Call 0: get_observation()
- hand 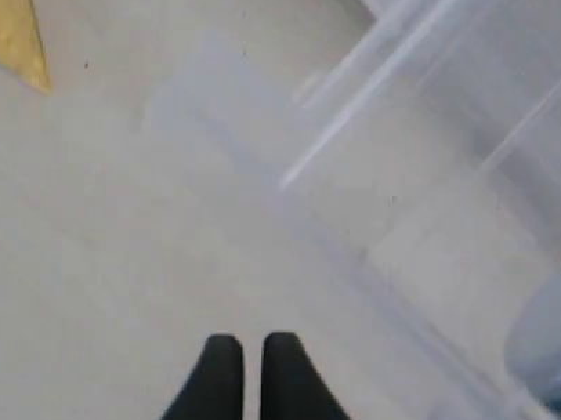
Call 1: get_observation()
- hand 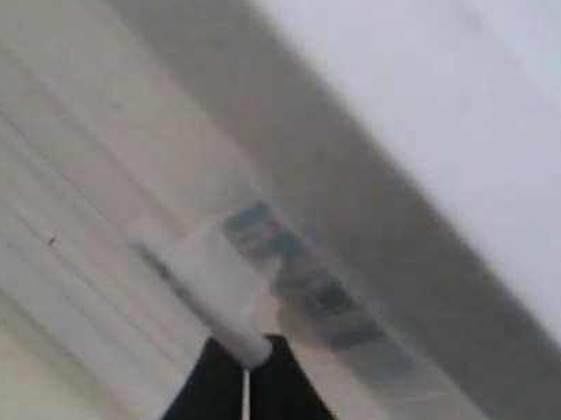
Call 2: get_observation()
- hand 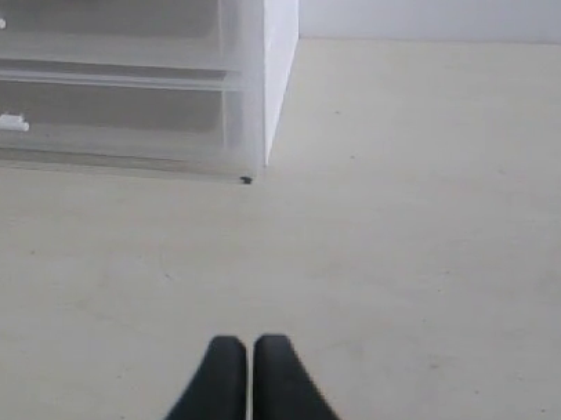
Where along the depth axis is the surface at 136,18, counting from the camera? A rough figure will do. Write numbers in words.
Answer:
seventeen inches
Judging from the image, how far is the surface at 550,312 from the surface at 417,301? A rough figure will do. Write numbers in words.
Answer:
three inches
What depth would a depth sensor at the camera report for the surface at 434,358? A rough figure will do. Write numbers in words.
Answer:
thirteen inches
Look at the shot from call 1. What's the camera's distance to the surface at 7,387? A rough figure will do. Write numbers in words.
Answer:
ten inches
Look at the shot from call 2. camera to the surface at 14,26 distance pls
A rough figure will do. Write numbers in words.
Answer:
eighteen inches
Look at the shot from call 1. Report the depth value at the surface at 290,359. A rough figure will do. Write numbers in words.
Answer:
four inches
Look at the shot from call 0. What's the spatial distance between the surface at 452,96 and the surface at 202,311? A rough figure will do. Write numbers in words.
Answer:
six inches
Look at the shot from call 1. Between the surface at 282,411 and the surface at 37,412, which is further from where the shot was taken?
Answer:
the surface at 37,412
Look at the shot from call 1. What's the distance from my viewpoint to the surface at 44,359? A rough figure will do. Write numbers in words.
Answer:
ten inches
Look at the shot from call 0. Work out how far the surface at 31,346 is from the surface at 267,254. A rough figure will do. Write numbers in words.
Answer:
four inches
